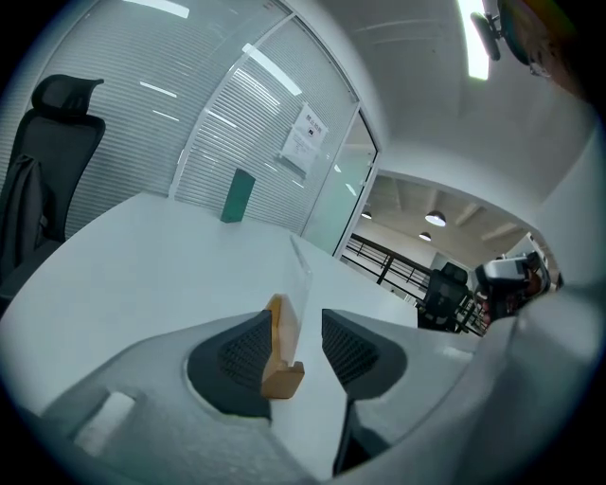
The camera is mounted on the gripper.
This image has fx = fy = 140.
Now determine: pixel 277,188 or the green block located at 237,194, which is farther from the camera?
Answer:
Pixel 277,188 sits farther back.
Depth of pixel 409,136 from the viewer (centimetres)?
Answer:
Pixel 409,136 sits about 170.2 cm away.
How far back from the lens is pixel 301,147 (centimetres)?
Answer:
About 99.5 cm from the camera.
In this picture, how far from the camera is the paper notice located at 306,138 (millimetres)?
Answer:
Its depth is about 985 mm.
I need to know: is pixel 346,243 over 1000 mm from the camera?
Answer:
yes
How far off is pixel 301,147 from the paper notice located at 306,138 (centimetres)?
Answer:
That's roughly 8.6 cm.
